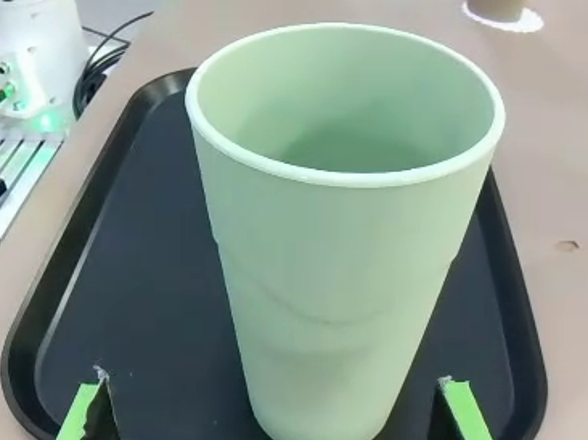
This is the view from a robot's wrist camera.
What's the z-distance of the point at 396,222 from the camera? Approximately 0.131 metres.
I'd like the distance from the camera to the point at 479,230. 0.339 metres from the camera.
Please give distance of the point at 396,222 from the point at 57,386. About 0.201 metres.
How much further away from here is the point at 153,0 than the point at 179,89? Depth difference is 2.317 metres.
checking depth order, the point at 212,323 or the point at 60,140 nearer the camera? The point at 212,323 is closest.
What is the direct line distance between the point at 60,140 and the point at 212,323? ~0.472 metres
Let me know the depth of the point at 57,386. The depth is 0.256 metres.
